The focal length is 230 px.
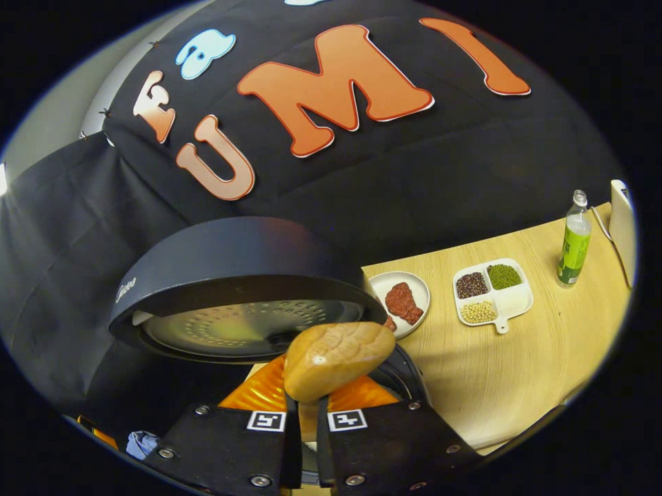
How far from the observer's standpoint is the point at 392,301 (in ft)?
1.585

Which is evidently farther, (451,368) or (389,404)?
(451,368)

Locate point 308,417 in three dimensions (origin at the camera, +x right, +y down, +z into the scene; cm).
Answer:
(-0.7, 8.5, 7.0)

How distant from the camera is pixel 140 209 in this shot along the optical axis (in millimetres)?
660

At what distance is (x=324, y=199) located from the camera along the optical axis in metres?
0.593

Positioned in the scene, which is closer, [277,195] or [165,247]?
[165,247]

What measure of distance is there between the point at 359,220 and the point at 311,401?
1.860 ft

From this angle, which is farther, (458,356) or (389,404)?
(458,356)

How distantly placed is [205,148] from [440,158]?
0.666 m

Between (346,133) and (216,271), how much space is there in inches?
19.35

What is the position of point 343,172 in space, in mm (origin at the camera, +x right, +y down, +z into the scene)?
(35, -212, 522)

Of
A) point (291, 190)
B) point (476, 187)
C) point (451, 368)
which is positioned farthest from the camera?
point (291, 190)

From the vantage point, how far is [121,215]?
64.3 centimetres

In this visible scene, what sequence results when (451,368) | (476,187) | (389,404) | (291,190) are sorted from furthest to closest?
(291,190) > (476,187) > (451,368) > (389,404)

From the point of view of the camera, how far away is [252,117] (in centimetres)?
45.5

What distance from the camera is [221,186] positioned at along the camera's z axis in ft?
2.113

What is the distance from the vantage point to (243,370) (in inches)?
37.96

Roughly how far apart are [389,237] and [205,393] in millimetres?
1087

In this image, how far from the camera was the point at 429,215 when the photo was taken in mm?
538

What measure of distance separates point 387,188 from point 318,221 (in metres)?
0.232

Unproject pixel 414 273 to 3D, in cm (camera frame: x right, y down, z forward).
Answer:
(21.9, 7.2, 54.4)

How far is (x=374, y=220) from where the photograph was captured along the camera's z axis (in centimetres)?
59.7

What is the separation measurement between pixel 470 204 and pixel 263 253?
560 millimetres
